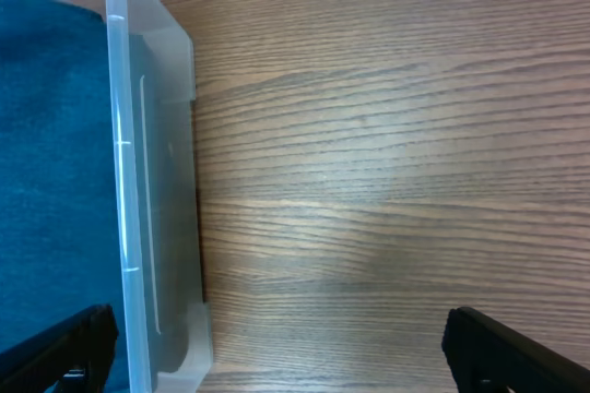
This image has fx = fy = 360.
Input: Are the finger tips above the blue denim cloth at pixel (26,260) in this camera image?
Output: No.
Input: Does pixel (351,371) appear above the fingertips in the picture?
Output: No.
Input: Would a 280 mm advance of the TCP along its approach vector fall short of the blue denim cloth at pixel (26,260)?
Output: no
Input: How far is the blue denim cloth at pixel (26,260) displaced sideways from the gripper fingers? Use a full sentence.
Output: The lateral move that lines the hand up with the blue denim cloth at pixel (26,260) is 18.2 cm left.
